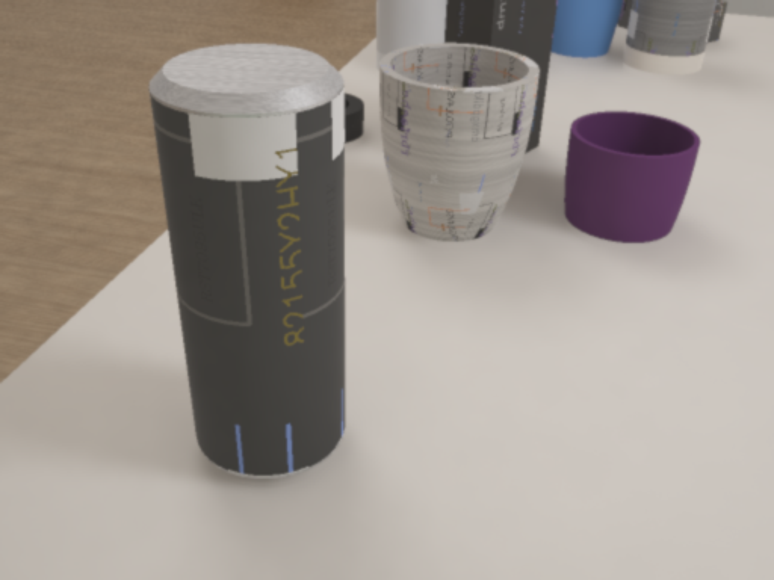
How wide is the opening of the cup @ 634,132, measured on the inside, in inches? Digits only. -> 2.4
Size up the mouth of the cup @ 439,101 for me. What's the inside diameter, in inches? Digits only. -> 2.7
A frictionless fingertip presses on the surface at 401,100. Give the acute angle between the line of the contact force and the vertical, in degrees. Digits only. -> 89
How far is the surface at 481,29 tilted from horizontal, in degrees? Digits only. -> 90
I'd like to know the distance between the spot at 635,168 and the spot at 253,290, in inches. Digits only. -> 9.4
